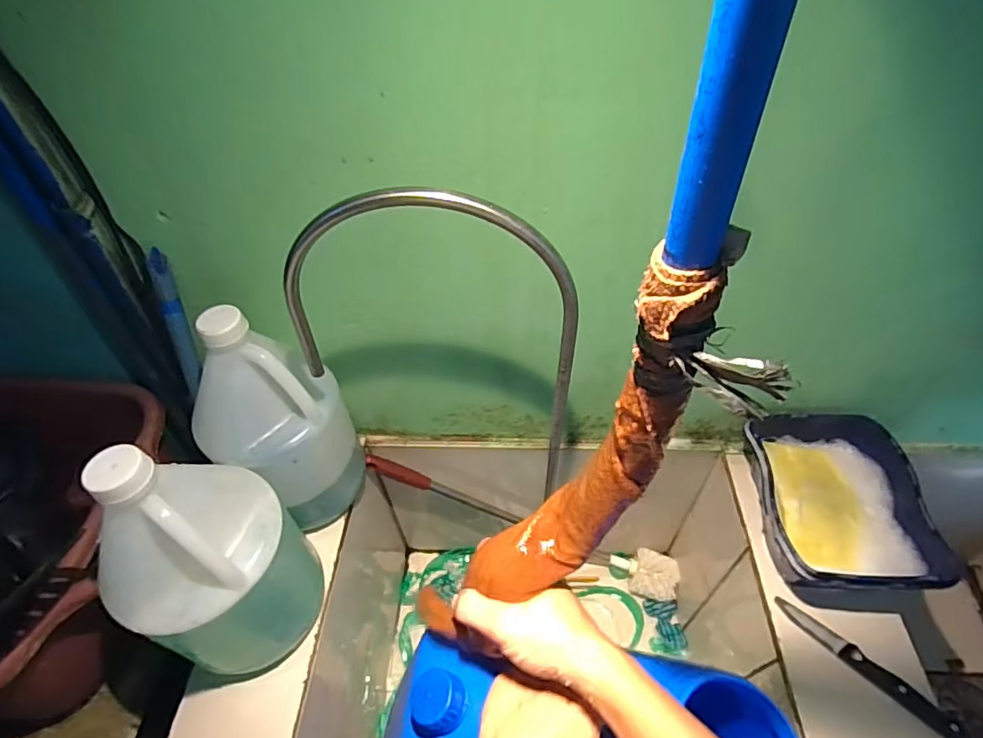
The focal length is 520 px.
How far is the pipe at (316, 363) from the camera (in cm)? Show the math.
Opposite edges: (289, 249), (569, 393)
Actual span parallel to the image plane: about 28.4 cm
Span in pixels = sqrt((569 - 289)^2 + (393 - 249)^2) = 315 px
Depth = focal length * actual span / span in pixels = 520 * 28.4 / 315 = 46.9 cm
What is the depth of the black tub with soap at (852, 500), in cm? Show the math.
Opposite edges: (747, 421), (959, 580)
Actual span parallel to the image plane: about 30.1 cm
Span in pixels = sqrt((959 - 747)^2 + (580 - 421)^2) = 265 px
Depth = focal length * actual span / span in pixels = 520 * 30.1 / 265 = 59.1 cm
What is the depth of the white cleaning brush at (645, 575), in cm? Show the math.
Opposite edges: (611, 565), (678, 565)
Actual span parallel to the image plane: about 11.6 cm
Span in pixels = 678 - 611 = 67 px
Depth = focal length * actual span / span in pixels = 520 * 11.6 / 67 = 90.0 cm
